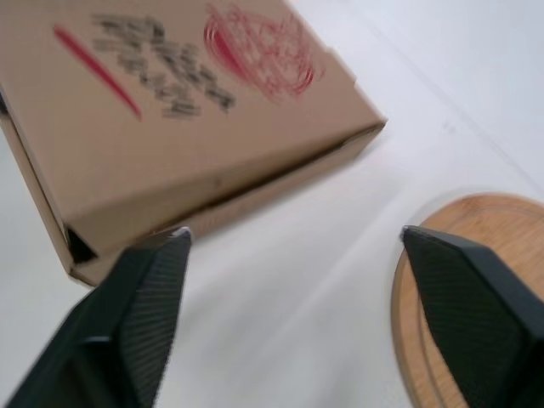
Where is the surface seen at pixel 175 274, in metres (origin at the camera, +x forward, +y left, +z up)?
(0.087, 0.025, -0.018)

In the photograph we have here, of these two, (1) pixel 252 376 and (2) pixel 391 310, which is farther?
(2) pixel 391 310

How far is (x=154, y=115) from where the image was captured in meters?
0.145

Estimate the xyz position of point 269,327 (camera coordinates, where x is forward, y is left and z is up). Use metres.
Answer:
(0.184, 0.002, -0.068)

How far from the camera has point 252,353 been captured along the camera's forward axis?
0.176 metres

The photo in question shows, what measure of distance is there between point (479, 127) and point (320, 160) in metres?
0.176

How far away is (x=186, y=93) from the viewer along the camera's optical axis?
162 mm

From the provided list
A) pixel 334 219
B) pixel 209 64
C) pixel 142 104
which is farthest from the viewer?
pixel 334 219

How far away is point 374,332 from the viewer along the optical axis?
195mm

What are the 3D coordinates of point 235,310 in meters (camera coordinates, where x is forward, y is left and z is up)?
(0.184, 0.020, -0.058)

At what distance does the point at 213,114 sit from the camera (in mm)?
164

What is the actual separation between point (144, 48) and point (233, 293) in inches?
5.37

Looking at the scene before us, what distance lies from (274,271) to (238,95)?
0.102 metres

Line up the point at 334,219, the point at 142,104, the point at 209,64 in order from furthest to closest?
1. the point at 334,219
2. the point at 209,64
3. the point at 142,104

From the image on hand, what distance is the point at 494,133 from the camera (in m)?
0.288

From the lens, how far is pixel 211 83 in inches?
6.86

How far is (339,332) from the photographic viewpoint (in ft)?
0.627

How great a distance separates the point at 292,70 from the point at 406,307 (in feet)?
0.527

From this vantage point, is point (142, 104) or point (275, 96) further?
point (275, 96)

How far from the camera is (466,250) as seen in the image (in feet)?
0.244

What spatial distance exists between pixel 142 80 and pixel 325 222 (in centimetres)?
13.4

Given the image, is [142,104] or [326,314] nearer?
[142,104]

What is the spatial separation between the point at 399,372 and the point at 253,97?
17.6cm
